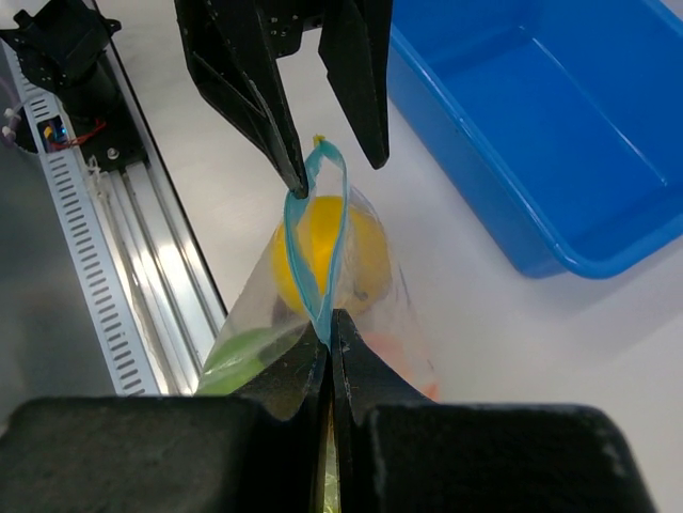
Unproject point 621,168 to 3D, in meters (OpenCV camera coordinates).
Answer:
(0.364, -0.119, 0.537)

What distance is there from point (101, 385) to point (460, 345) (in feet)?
1.236

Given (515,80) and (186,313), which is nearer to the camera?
(186,313)

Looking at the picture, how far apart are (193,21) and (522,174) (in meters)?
0.457

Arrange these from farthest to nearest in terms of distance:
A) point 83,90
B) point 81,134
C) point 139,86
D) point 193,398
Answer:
point 139,86, point 81,134, point 83,90, point 193,398

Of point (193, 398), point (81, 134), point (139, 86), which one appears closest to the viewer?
point (193, 398)

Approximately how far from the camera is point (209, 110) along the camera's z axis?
541mm

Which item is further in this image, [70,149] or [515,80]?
[515,80]

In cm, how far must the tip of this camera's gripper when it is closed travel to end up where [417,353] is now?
31.0

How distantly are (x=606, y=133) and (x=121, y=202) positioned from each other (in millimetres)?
628

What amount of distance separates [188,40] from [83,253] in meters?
0.374

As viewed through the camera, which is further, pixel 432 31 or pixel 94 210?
pixel 432 31

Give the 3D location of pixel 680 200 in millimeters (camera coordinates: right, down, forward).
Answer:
(359, -63, 437)

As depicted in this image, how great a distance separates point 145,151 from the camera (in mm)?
512

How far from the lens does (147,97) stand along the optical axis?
0.544m

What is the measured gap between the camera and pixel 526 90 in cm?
57.3

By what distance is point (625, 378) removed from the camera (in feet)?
1.475

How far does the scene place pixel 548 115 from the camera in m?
0.560

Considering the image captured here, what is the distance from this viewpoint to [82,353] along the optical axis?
0.432 m

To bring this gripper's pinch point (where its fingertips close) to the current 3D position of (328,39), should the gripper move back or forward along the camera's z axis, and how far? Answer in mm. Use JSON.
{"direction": "forward", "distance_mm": 58}

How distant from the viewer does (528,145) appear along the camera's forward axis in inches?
21.36

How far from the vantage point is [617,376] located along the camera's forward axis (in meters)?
0.450

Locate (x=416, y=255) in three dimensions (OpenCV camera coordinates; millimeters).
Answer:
(88, -5, 487)

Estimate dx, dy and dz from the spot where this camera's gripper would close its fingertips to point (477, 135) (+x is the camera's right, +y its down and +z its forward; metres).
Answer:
(0.133, -0.139, 0.248)

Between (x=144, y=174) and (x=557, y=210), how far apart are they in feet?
1.666

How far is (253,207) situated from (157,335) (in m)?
0.177

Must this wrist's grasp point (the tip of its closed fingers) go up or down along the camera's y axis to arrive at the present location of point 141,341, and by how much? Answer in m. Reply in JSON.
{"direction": "down", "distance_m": 0.066}
